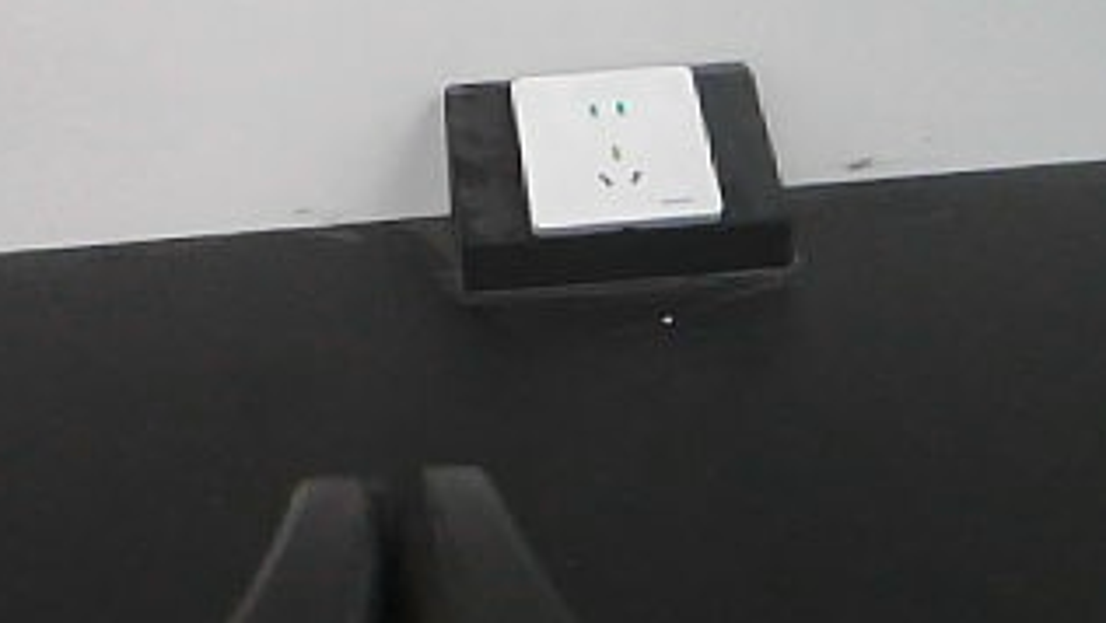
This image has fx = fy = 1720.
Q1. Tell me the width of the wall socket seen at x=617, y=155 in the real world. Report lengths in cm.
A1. The wall socket seen at x=617, y=155: about 8 centimetres.

